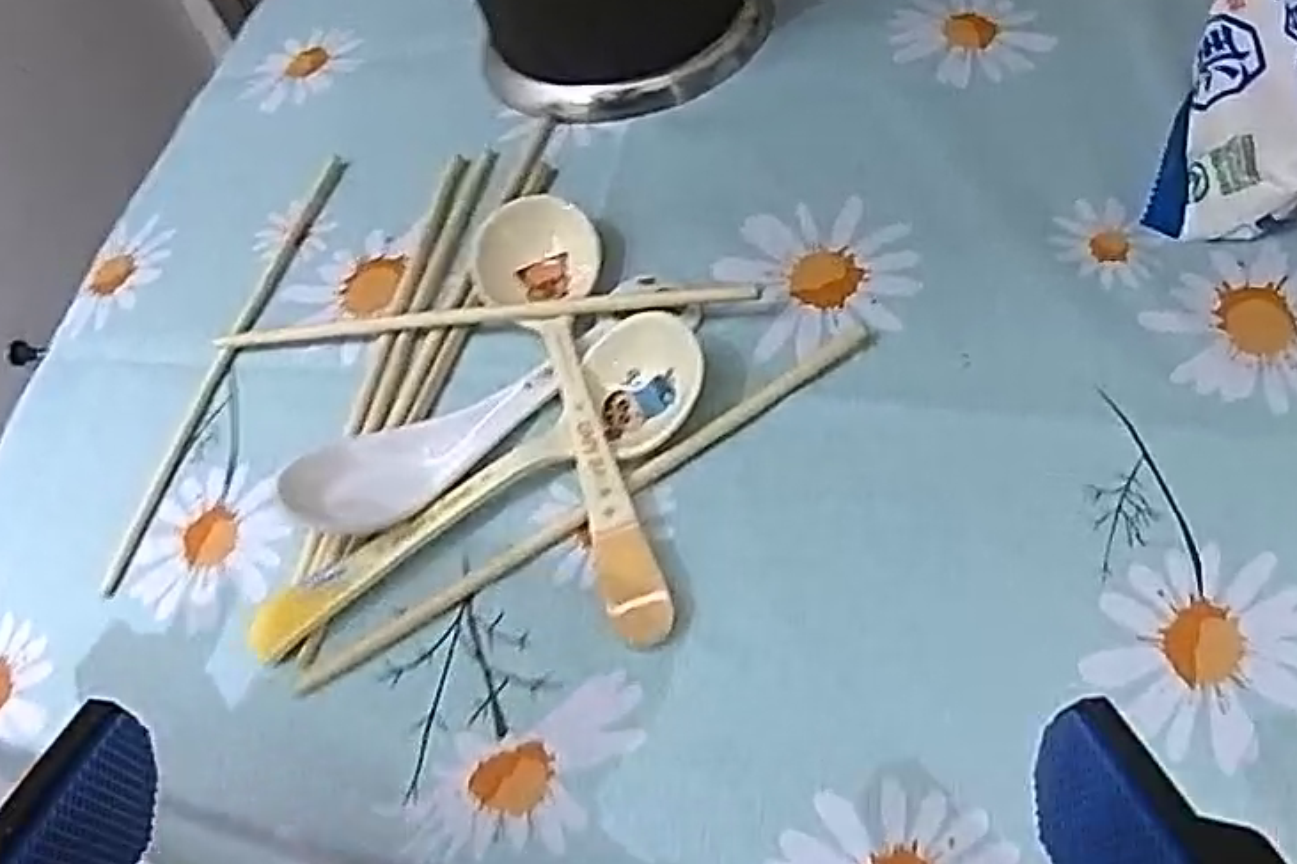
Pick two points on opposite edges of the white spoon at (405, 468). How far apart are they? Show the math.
Actual size ≈ 7.0 cm
Edges: (286, 512), (513, 430)
Size in the image = sqrt((513 - 286)^2 + (512 - 430)^2) = 241 px
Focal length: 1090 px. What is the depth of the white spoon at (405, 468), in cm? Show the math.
Depth = focal length * actual size / size in the image = 1090 * 7.0 / 241 = 31.7 cm
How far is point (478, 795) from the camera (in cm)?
26.5
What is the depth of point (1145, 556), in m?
0.252
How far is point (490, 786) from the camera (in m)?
0.265
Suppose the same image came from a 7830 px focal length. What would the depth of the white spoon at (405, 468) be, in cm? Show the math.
Depth = focal length * actual size / size in the image = 7830 * 7.0 / 241 = 227.4 cm
